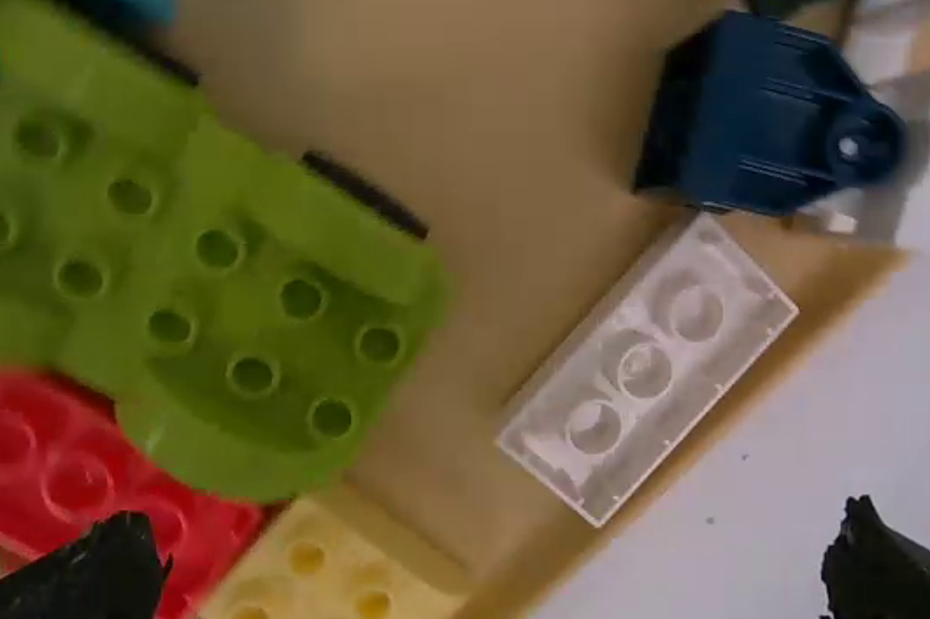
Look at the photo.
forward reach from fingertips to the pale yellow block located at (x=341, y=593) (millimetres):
29
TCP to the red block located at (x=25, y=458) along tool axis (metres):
0.03
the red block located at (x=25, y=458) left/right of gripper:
left
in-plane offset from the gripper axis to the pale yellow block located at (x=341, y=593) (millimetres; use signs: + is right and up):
(-30, -41)
